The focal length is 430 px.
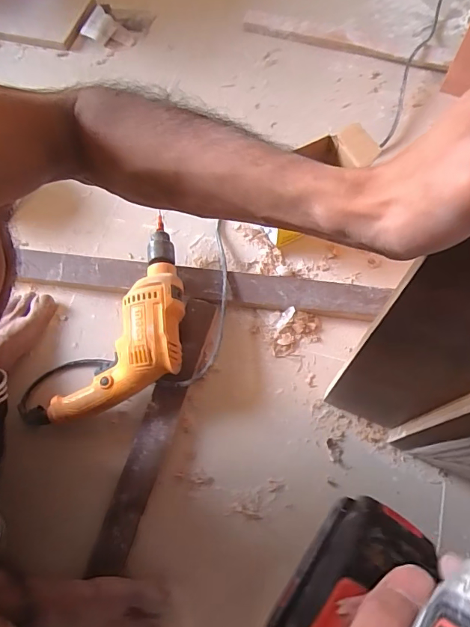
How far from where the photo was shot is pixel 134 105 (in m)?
0.288

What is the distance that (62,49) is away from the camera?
94.9cm

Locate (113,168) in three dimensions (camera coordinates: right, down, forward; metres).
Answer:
(-0.086, -0.103, 0.303)

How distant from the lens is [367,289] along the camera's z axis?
658 mm

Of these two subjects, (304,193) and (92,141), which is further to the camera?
(92,141)

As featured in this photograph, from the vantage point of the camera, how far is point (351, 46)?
0.880 metres

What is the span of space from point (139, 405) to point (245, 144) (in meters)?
0.468

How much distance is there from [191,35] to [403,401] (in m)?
0.885

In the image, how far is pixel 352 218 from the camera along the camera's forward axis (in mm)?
207

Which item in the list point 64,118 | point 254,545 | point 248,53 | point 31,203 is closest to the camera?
point 64,118

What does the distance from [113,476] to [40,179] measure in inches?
18.25

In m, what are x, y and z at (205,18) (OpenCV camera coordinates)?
(-0.066, -0.657, 0.950)

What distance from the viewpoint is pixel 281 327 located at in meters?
0.656

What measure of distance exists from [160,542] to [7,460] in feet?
0.818

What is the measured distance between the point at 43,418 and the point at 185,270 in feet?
0.997

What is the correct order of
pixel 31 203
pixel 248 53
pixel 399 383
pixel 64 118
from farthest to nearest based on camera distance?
pixel 248 53 > pixel 31 203 > pixel 399 383 > pixel 64 118

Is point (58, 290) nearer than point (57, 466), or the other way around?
point (57, 466)

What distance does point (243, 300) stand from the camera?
0.676 m

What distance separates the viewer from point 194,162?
0.859 feet

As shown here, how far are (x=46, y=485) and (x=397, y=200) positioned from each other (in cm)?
61.5

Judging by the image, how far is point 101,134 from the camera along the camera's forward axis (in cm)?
28.9

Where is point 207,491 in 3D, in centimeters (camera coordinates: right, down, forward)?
(-3.7, 24.0, 57.6)

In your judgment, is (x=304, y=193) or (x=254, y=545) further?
(x=254, y=545)
